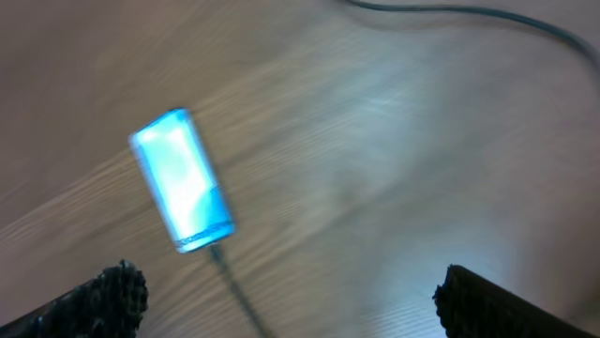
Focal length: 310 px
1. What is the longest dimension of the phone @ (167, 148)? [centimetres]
15.9
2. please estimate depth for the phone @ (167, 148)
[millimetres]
359
